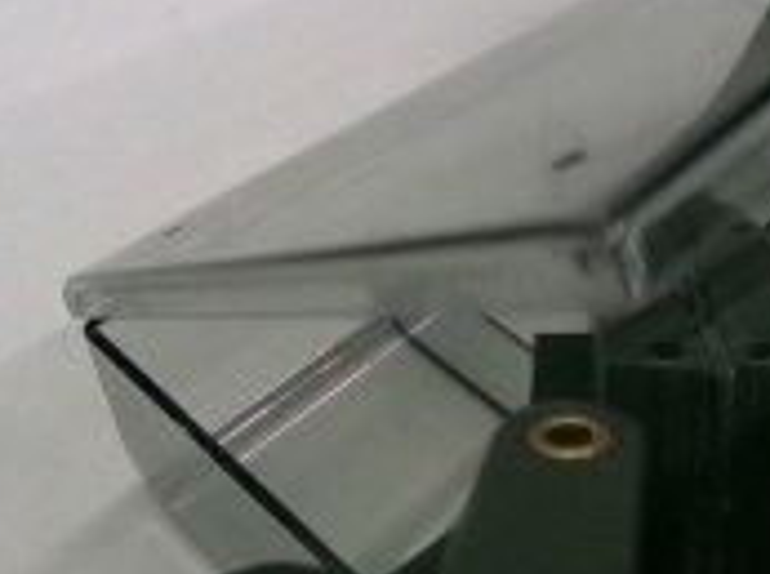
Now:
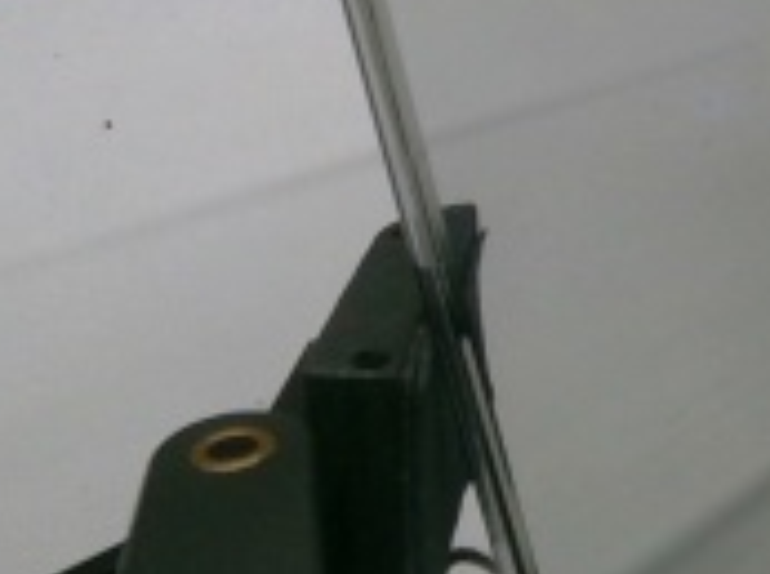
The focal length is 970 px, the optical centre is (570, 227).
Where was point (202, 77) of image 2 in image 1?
out of view
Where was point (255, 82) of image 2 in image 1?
out of view
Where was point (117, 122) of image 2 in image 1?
out of view
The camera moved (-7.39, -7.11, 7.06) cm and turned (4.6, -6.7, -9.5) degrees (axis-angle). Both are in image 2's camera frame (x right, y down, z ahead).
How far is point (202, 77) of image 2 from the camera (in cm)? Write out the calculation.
Same point in image 1: out of view, so can't triangulate
Estimated depth ≈ 26.7 cm
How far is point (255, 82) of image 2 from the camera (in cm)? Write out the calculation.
Same point in image 1: out of view, so can't triangulate
Estimated depth ≈ 27.0 cm
